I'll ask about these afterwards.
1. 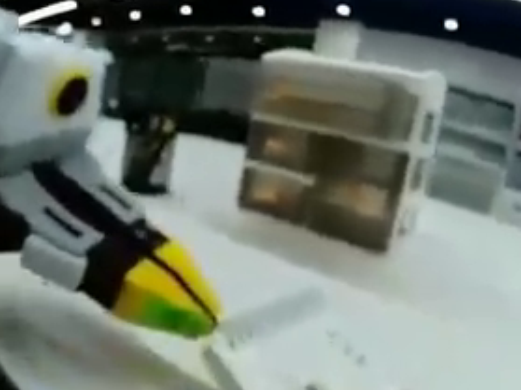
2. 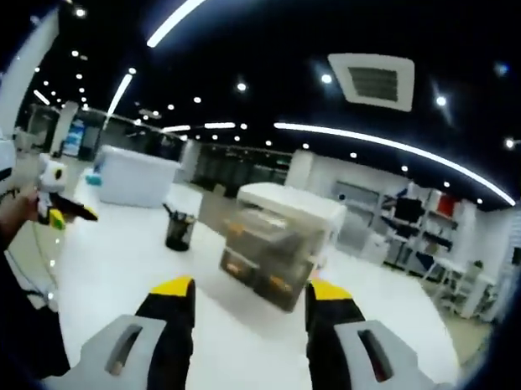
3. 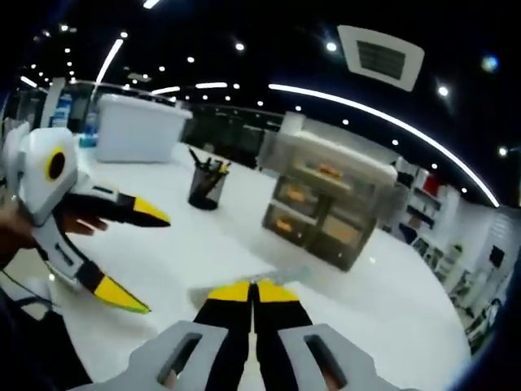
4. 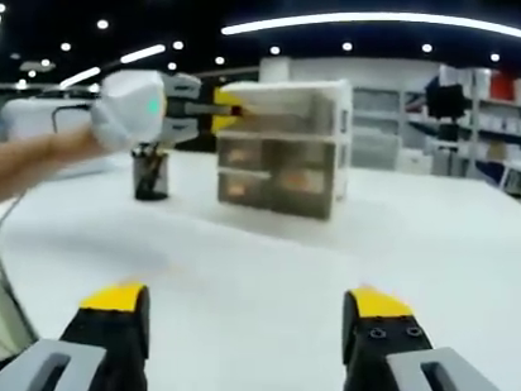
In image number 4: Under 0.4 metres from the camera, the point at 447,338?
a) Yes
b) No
a
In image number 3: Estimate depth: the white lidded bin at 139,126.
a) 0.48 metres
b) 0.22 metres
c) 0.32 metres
a
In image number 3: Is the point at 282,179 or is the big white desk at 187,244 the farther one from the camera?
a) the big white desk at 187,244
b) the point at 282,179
b
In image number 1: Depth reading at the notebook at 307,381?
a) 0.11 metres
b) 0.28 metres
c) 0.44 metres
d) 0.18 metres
d
